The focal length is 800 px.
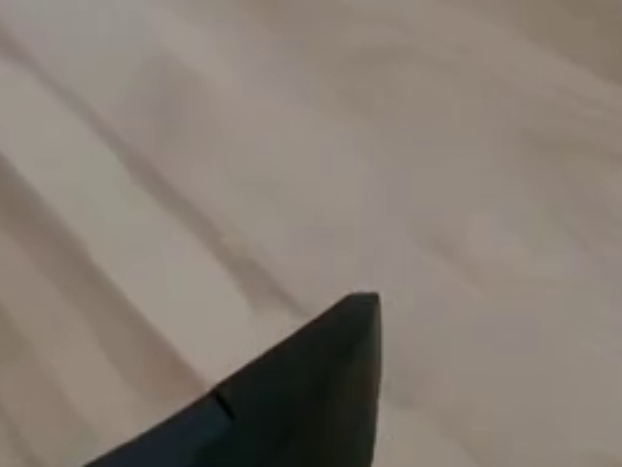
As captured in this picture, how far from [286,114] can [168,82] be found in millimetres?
78

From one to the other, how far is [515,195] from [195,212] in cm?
14.7

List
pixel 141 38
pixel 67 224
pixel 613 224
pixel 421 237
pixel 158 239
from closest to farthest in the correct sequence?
pixel 613 224, pixel 421 237, pixel 158 239, pixel 67 224, pixel 141 38

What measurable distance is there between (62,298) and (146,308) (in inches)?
1.95

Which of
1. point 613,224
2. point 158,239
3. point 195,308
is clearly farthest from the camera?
point 158,239

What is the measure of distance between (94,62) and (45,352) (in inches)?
6.20

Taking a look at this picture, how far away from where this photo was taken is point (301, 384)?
7.8 cm

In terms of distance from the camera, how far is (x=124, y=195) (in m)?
0.392

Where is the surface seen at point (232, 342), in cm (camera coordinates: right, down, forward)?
(-2.9, 4.3, 32.8)

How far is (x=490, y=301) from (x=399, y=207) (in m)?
0.056

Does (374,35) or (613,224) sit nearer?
(613,224)

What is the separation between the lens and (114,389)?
1.145ft

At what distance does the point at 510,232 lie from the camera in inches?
11.21

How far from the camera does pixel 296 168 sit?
34.7 centimetres

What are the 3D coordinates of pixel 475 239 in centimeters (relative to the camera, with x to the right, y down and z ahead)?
(6.1, 0.2, 29.1)

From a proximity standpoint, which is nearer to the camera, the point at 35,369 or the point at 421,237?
the point at 421,237

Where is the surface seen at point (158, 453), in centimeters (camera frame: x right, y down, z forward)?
(-1.2, 1.7, 6.7)

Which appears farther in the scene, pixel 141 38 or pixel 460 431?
pixel 141 38

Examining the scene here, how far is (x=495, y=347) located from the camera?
0.891ft

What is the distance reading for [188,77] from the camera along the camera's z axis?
40.3cm

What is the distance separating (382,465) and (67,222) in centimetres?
20.6

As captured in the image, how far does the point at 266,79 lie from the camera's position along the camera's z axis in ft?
1.235

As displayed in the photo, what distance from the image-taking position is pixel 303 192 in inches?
13.37
